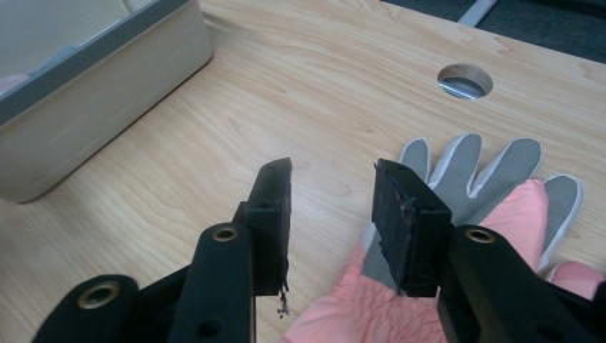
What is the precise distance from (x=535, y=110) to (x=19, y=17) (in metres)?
0.529

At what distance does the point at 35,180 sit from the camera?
25.8 centimetres

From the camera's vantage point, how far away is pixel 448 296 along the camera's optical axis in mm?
70

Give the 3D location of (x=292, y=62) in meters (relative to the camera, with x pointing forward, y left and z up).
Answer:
(0.340, 0.011, 0.119)

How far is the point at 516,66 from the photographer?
303 millimetres

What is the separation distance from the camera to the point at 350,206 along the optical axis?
0.787ft

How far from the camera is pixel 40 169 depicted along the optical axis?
257 millimetres

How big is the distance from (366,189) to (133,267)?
0.612 ft

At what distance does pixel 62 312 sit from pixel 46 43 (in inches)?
17.47

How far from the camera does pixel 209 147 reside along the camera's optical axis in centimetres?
28.5

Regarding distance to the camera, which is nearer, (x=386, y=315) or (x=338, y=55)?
(x=386, y=315)

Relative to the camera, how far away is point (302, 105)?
30.3 centimetres

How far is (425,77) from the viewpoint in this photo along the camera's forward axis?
30.7 centimetres

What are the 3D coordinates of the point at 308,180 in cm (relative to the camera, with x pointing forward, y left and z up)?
(25.6, -0.5, -0.8)

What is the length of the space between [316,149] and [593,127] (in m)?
0.231

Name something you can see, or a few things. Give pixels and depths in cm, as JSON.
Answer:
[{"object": "glove", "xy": [472, 177], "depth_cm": 21.4}]

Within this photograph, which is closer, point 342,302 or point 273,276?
point 273,276

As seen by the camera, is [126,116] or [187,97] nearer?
[126,116]
